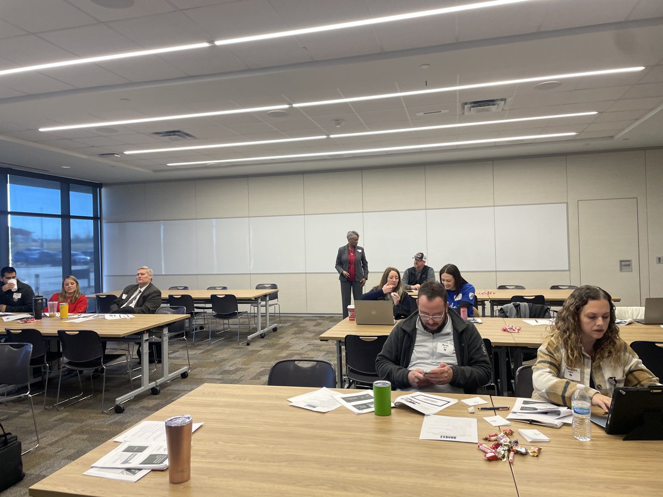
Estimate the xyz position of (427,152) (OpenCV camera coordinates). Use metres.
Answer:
(1.90, -1.89, 8.57)

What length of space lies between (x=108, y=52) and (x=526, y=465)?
15.3 feet

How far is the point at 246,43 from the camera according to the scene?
13.3ft

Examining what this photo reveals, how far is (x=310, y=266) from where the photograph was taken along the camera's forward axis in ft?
33.4

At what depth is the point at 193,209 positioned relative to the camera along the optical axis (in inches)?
427

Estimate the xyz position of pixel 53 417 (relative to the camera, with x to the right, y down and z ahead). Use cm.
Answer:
(-267, 163, 417)

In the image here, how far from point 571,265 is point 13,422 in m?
9.35

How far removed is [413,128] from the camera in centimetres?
693

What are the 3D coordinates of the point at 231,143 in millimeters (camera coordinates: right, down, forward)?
(-1755, -1842, 7637)

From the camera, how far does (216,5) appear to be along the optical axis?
11.2ft

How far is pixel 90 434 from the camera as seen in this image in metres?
3.73

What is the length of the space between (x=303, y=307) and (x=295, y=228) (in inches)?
73.3

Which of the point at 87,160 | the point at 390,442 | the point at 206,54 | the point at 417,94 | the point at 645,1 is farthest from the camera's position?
the point at 87,160

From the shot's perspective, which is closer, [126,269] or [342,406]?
[342,406]

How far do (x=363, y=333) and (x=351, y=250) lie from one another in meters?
4.33

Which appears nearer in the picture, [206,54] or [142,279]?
[206,54]

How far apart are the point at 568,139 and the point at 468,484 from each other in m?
8.02

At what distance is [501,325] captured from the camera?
408cm

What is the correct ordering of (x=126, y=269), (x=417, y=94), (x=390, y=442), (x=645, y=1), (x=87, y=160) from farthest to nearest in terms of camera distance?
(x=126, y=269) → (x=87, y=160) → (x=417, y=94) → (x=645, y=1) → (x=390, y=442)

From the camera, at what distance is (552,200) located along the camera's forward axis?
8945 mm

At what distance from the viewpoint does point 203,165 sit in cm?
948

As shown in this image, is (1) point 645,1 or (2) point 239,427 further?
(1) point 645,1

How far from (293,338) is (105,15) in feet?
18.1
